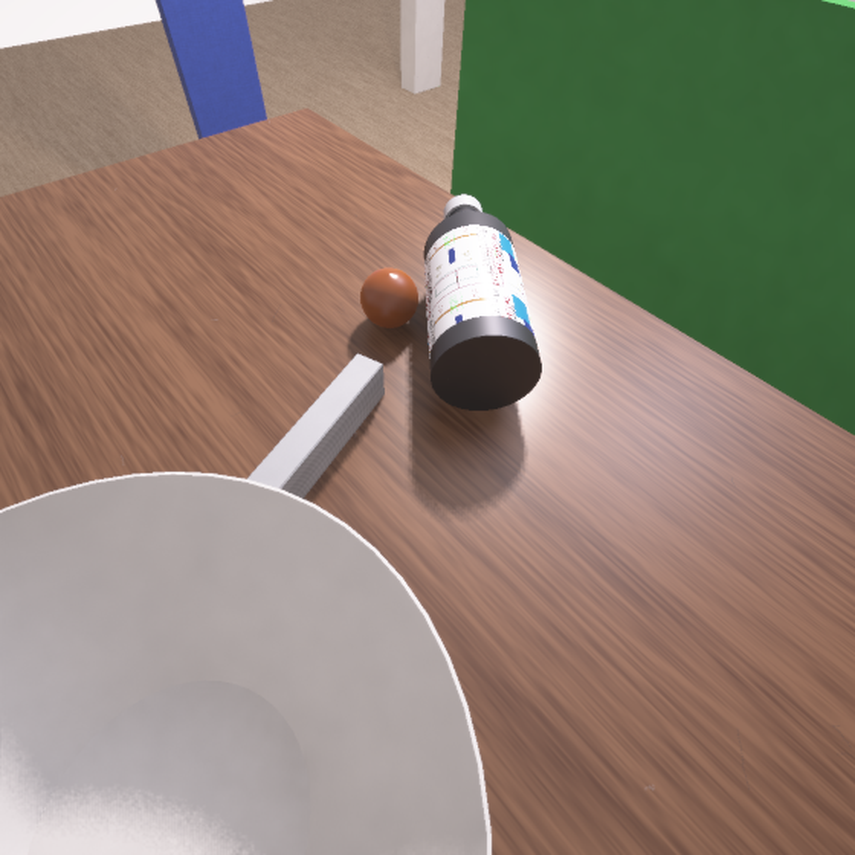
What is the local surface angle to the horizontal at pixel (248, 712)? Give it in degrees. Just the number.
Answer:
0
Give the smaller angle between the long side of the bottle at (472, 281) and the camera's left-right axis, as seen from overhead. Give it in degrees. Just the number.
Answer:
88
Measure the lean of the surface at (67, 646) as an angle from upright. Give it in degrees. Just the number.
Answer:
40
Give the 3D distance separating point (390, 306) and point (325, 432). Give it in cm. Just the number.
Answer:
10.6
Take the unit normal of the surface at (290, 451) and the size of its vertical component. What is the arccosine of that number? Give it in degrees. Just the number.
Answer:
0
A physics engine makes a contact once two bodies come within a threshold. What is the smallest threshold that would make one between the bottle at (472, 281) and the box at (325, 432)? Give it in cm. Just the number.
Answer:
2.7
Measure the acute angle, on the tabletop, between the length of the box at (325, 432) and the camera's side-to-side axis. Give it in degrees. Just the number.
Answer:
62
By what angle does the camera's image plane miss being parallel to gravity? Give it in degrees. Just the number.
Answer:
53
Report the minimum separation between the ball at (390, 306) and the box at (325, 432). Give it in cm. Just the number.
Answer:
4.3
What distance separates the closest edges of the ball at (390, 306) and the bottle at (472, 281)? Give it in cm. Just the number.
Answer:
0.6
